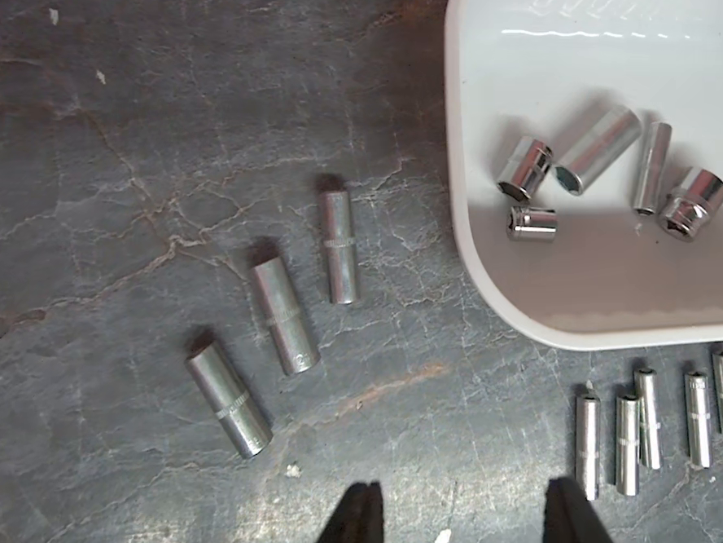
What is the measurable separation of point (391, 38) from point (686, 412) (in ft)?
0.820

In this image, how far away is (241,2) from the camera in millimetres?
256

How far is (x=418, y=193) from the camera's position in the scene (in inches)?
10.63

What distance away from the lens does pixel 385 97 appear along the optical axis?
0.265 m

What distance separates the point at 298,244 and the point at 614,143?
0.167 metres

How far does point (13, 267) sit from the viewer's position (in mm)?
255

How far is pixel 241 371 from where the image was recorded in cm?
26.8

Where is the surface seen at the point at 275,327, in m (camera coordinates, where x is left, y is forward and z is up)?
(0.035, 0.255, -0.021)

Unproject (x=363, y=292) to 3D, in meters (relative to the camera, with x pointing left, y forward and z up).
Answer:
(-0.003, 0.271, -0.008)

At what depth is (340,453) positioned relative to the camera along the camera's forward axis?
27.5cm

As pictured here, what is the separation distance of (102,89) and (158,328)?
0.326 ft

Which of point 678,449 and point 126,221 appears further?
point 678,449

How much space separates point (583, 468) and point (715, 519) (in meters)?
0.097

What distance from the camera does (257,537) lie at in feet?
0.898

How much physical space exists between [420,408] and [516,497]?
68 millimetres

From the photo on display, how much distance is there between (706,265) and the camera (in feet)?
0.912

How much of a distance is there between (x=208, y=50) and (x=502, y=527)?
0.259 m

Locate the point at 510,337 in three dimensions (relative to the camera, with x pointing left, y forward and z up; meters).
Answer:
(-0.078, 0.280, -0.032)

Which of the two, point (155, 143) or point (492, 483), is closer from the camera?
point (155, 143)

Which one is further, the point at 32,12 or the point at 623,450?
the point at 623,450

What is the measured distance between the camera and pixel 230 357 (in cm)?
26.7
